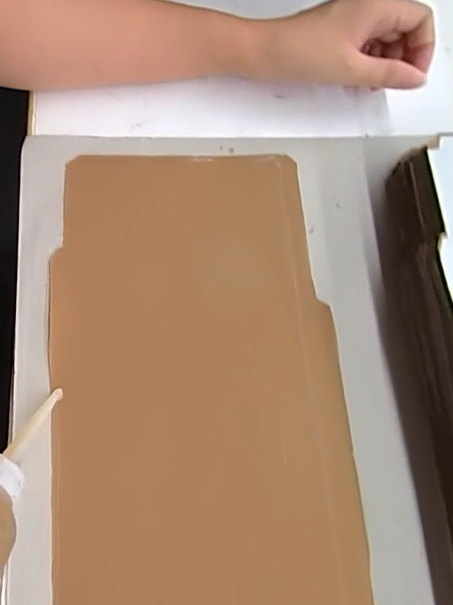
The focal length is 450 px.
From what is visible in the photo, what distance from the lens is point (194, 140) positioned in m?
0.339

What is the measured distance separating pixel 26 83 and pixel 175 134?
0.387ft

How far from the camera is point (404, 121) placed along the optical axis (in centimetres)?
38.3

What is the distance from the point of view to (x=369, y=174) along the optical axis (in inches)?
14.83

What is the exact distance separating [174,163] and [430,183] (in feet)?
0.570

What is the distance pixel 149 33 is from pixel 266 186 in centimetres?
13.6

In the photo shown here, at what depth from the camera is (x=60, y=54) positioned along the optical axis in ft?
0.907

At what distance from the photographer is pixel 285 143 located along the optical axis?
0.357m

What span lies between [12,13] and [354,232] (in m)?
0.287

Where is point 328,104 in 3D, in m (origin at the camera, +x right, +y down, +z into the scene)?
(0.072, -0.160, 0.365)

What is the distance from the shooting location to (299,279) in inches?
13.60

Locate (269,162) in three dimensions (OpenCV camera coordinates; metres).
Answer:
(0.026, -0.111, 0.348)

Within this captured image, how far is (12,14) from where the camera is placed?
0.831ft

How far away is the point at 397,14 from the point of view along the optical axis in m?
0.327

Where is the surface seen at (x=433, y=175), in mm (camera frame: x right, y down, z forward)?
(130, -92, 336)

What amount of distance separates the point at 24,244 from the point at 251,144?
18.9cm

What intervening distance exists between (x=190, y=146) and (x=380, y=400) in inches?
8.96

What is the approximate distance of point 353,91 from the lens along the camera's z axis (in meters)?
0.366
